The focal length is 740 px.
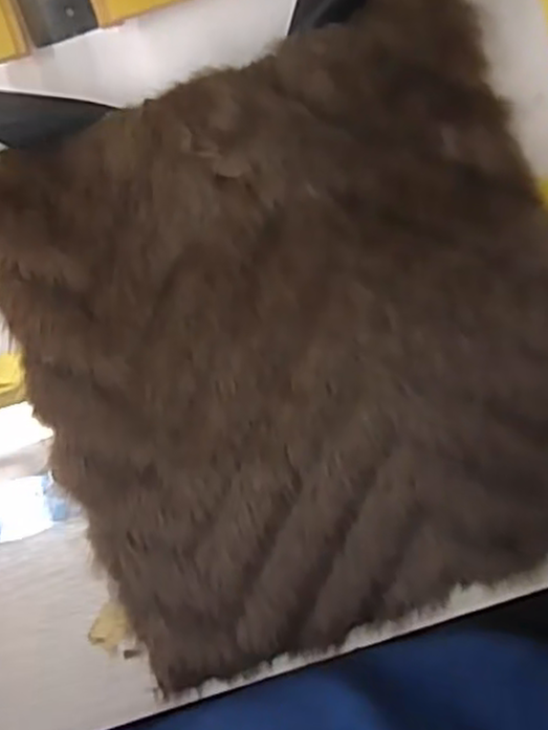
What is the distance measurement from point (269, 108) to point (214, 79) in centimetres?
2.6

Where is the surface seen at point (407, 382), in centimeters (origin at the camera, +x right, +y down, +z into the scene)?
(6.0, 0.7, 33.6)

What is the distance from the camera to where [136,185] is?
0.314m

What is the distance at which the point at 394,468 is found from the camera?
0.347 meters

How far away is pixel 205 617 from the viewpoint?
35.4 cm

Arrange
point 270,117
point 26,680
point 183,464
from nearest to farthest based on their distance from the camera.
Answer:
1. point 270,117
2. point 183,464
3. point 26,680

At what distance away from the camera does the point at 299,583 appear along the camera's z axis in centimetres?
35.8

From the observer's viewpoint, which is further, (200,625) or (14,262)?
(200,625)

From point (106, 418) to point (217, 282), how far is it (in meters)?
0.078

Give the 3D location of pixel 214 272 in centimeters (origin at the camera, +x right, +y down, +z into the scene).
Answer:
(-2.6, -4.1, 32.3)

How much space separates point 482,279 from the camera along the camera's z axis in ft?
1.079

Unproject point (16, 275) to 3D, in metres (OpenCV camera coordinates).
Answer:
(-0.114, -0.040, 0.323)

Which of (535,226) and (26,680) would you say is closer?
(535,226)

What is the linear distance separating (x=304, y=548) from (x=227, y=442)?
64 mm

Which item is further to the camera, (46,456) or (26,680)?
(26,680)

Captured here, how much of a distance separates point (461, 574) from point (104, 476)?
17.8 cm

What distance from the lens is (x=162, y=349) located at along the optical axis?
32.7cm

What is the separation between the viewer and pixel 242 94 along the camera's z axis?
30.1cm

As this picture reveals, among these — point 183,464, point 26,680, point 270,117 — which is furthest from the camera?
point 26,680

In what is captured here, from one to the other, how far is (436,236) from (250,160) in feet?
0.289

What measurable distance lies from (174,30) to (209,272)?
0.108 metres

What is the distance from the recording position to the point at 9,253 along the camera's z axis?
32.0cm

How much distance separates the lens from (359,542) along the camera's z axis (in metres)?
0.356
